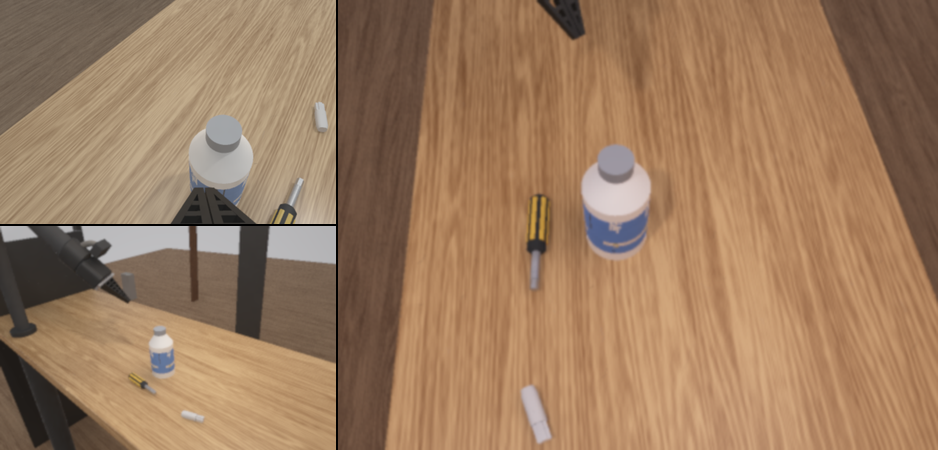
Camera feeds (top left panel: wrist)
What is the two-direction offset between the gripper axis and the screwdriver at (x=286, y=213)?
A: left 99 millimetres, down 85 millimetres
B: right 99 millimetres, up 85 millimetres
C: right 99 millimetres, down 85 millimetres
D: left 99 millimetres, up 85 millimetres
C
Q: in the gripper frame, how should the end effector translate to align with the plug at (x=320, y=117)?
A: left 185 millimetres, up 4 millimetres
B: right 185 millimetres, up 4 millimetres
B
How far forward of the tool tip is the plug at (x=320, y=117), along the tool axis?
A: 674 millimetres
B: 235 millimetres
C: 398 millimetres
B
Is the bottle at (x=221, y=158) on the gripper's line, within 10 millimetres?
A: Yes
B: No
B
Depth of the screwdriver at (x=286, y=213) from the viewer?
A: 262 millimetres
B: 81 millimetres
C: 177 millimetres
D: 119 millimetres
A
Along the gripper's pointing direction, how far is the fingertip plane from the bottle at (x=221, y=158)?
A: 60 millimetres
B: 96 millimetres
B
